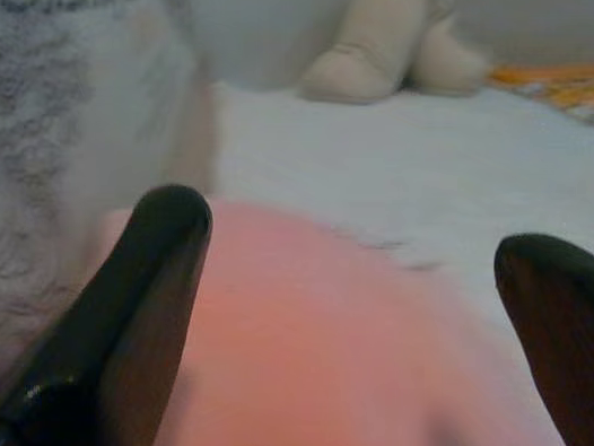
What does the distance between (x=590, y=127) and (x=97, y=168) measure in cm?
94.6

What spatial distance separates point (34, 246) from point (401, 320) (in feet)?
0.619

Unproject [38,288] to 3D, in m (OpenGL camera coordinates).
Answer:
(-0.130, -0.033, -0.237)

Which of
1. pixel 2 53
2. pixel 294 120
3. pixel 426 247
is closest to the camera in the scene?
pixel 2 53

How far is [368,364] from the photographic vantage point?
183 millimetres

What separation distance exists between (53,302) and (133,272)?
0.681ft

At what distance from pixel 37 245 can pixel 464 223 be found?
46.1 cm

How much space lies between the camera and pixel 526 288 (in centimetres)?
9.0

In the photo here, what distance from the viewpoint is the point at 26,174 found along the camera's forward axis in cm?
25.0

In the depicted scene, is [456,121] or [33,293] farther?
[456,121]

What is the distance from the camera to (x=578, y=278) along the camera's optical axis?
7.5cm

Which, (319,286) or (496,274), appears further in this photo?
(319,286)

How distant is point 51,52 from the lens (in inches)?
12.27

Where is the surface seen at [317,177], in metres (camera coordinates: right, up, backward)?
(0.031, 0.066, -0.669)

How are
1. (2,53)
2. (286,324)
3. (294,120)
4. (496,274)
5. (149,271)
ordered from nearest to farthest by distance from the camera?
(149,271), (496,274), (286,324), (2,53), (294,120)

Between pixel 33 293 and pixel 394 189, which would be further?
pixel 394 189

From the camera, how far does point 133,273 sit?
0.231 feet

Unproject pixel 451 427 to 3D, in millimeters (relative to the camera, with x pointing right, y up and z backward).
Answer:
(56, -74, -167)

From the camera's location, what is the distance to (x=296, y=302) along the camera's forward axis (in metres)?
0.209

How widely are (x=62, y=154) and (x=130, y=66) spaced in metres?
0.238

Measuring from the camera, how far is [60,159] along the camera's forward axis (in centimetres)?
29.2

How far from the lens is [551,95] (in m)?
1.105

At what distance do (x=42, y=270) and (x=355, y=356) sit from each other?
0.168 meters
